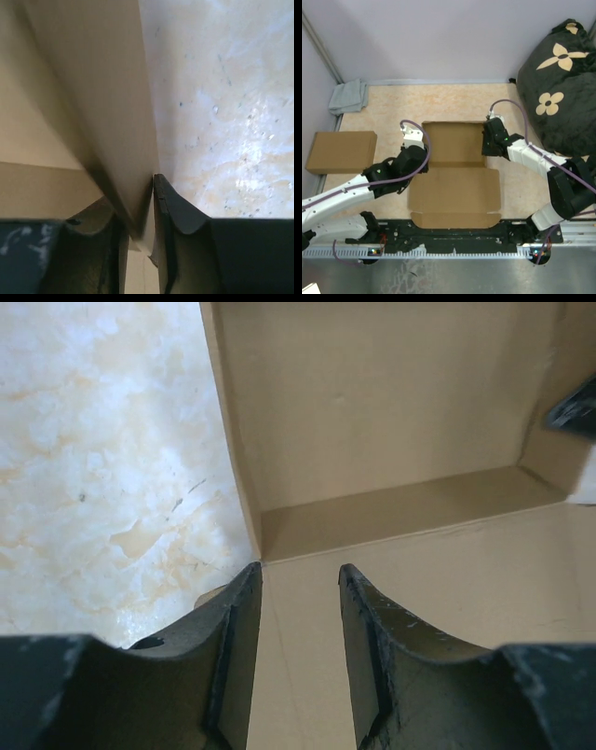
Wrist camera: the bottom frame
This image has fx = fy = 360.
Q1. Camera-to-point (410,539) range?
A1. The distance from the camera to point (410,539) is 11.0 inches.

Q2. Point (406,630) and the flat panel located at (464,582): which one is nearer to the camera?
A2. Of point (406,630) and the flat panel located at (464,582), nearest the camera position is point (406,630).

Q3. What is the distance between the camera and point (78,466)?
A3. The depth of point (78,466) is 12.3 inches.

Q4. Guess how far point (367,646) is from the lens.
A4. Point (367,646) sits 3.5 inches from the camera.

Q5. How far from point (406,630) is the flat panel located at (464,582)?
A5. A string stretched from the flat panel located at (464,582) to point (406,630) would measure 8.9 inches.

